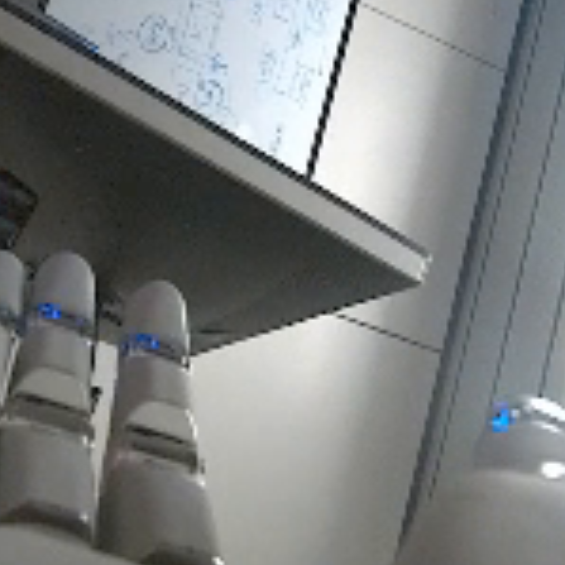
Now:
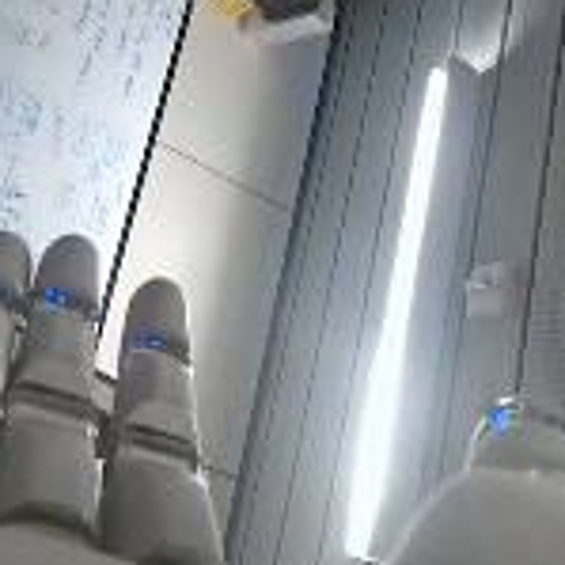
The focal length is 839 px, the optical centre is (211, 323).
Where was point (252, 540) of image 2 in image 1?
[457, 415]
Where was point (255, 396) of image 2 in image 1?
[462, 269]
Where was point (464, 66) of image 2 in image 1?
out of view
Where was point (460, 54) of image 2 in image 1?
out of view
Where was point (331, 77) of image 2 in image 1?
out of view
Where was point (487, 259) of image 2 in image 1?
out of view
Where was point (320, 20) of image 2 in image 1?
out of view
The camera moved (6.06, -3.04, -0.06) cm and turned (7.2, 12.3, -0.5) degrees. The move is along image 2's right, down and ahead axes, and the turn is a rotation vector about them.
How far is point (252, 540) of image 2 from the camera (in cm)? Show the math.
Match in image 1: (457, 415)
Lens distortion: small, but non-square pixels can throw off triangulation
Estimated depth ≈ 251.1 cm
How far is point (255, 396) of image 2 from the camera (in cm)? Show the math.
Match in image 1: (462, 269)
Lens distortion: small, but non-square pixels can throw off triangulation
Estimated depth ≈ 267.8 cm
